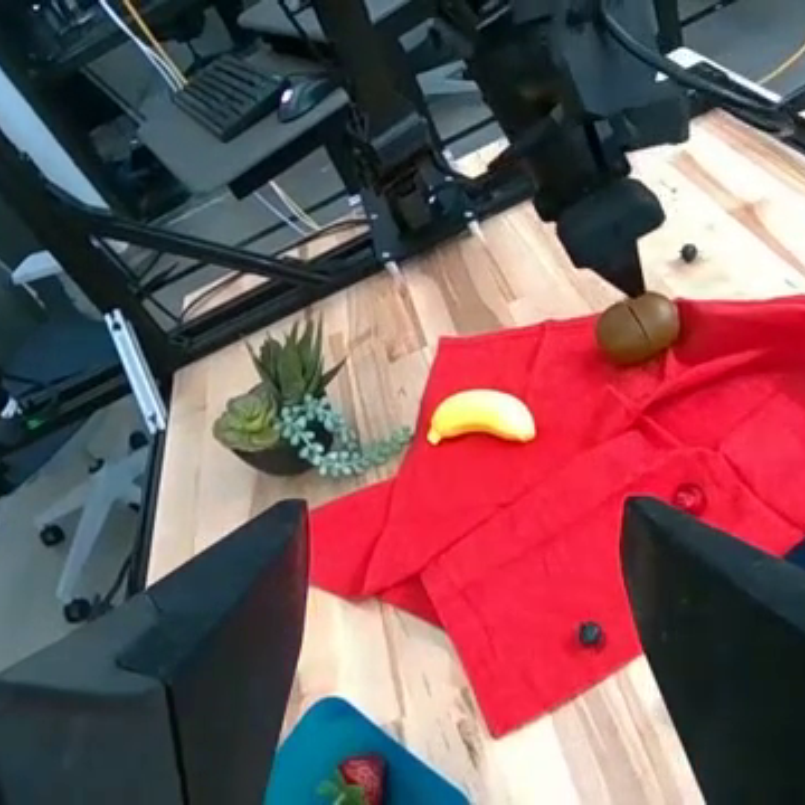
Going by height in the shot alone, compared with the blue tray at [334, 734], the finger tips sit higher.
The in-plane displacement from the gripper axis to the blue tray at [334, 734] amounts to 5 cm left and 28 cm down.
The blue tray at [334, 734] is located 37 cm from the end effector's fingertips.
